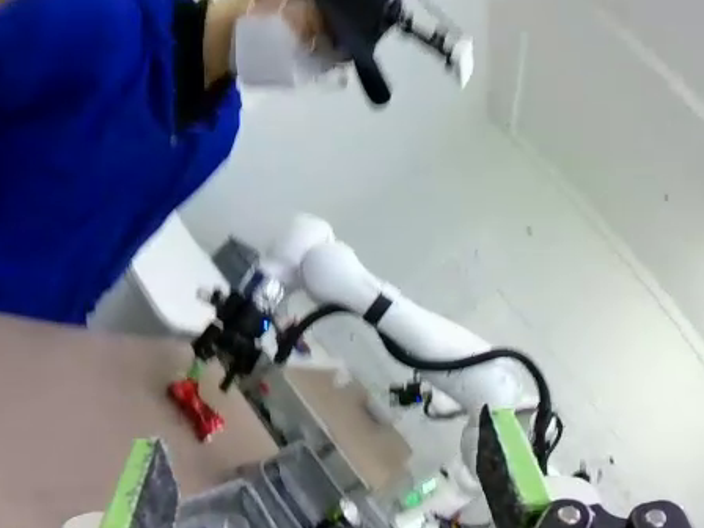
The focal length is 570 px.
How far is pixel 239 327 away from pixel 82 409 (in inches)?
12.09

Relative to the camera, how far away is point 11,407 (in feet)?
1.895

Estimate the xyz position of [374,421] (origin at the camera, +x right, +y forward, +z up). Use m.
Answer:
(0.126, 2.902, -0.821)

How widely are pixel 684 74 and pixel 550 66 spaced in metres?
0.859

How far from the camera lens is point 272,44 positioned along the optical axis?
69.2 cm

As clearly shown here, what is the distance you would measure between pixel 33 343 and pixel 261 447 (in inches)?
22.47

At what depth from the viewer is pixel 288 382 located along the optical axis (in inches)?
86.59

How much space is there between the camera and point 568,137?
2987 millimetres

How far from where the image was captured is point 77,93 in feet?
2.001

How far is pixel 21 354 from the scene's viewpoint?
666mm

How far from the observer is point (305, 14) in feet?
2.213

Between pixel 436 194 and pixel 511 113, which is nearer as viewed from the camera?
pixel 511 113

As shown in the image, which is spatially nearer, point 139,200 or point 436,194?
point 139,200

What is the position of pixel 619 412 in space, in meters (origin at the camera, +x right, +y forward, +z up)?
(1.723, 3.290, -0.924)

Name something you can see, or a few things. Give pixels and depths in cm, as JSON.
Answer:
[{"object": "red can", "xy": [192, 406], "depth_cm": 94.4}]

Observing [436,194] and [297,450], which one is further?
[436,194]

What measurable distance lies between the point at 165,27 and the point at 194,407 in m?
0.624

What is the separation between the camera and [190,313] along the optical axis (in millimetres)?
1394
